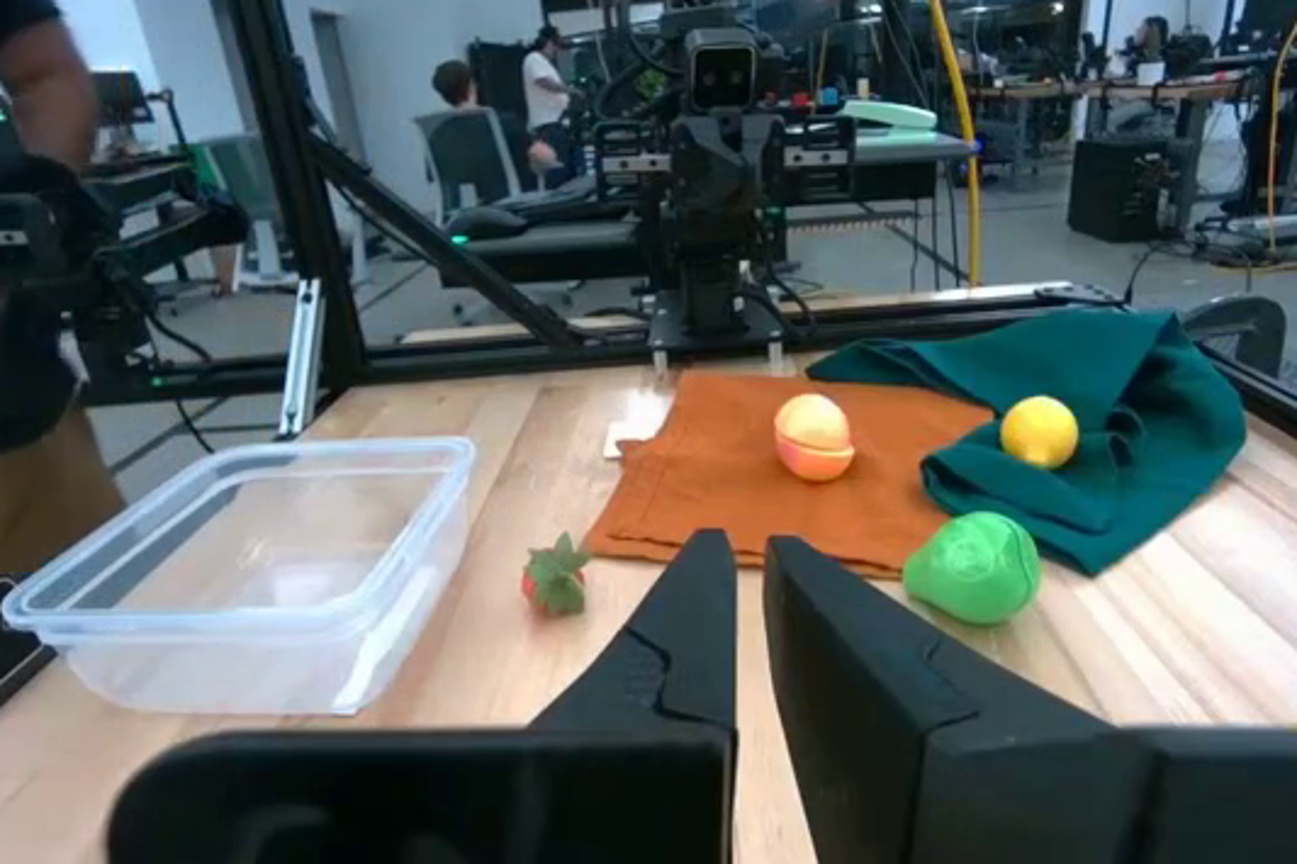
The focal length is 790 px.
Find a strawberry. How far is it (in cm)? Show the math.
Location: (553, 573)
Edges: (550, 614), (557, 542)
Size in pixels = √((557 − 550)² + (614 − 542)²) = 72 px
Actual size ≈ 3.6 cm
Depth = focal length × actual size ÷ size in pixels = 790 × 3.6 ÷ 72 = 39.5 cm
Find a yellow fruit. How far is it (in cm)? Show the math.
Location: (1040, 434)
Edges: (1026, 461), (1056, 400)
Size in pixels = √((1056 − 1026)² + (461 − 400)²) = 68 px
Actual size ≈ 4.3 cm
Depth = focal length × actual size ÷ size in pixels = 790 × 4.3 ÷ 68 = 50.0 cm
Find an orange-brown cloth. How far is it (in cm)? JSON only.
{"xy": [704, 478], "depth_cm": 51.0}
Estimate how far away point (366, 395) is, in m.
0.751
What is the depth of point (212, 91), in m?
4.237
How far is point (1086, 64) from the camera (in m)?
5.000
